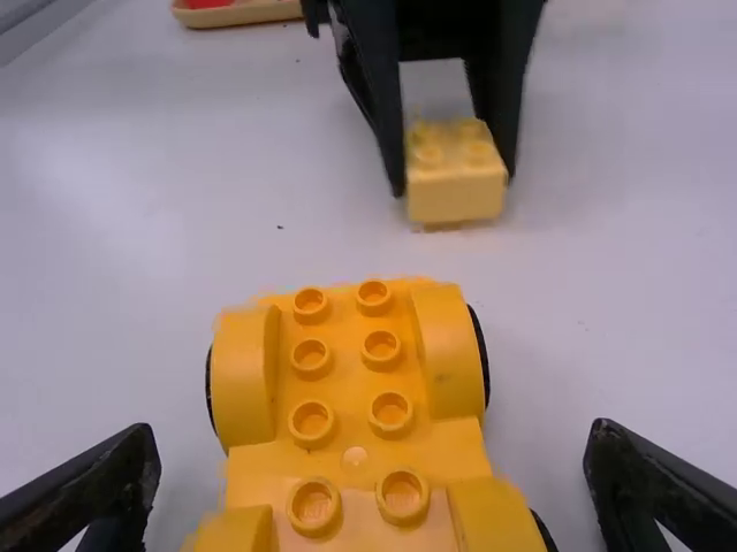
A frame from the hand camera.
How far is the spot at (242, 193) from where the picture was taken?
[A] 10 cm
[B] 38 cm
[C] 5 cm
[D] 19 cm
Answer: [D] 19 cm
What's the as-the-crow-flies distance from the held block at (456, 178) to the spot at (352, 299)?
[A] 9 cm
[B] 21 cm
[C] 14 cm
[D] 6 cm
Answer: [D] 6 cm
In this picture, how far from the camera is the spot at (303, 345)?
[A] 7 cm
[B] 4 cm
[C] 5 cm
[D] 11 cm
Answer: [D] 11 cm
between the spot at (232, 211) and the held block at (456, 178) which is further from camera
[A] the spot at (232, 211)
[B] the held block at (456, 178)
Answer: [A] the spot at (232, 211)
Can you measure the spot at (116, 97) to the spot at (242, 193)?
[A] 15 cm
[B] 56 cm
[C] 30 cm
Answer: [A] 15 cm
Compare the spot at (116, 97) with the spot at (648, 391): which one is closer to the camera?
[A] the spot at (116, 97)
[B] the spot at (648, 391)
Answer: [B] the spot at (648, 391)
Camera-to-spot at (352, 299) range?
[A] 12 cm
[B] 30 cm
[C] 19 cm
[D] 47 cm
Answer: [A] 12 cm
